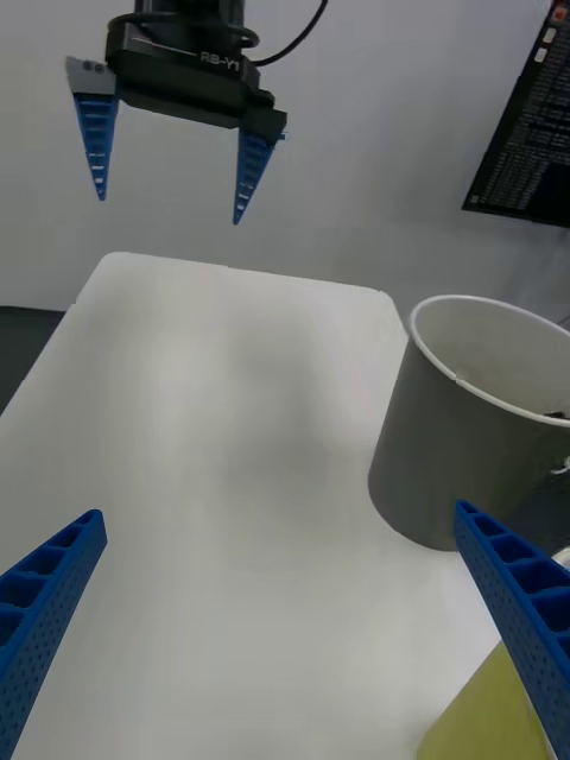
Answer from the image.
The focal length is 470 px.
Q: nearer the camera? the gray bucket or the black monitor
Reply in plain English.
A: That's the gray bucket.
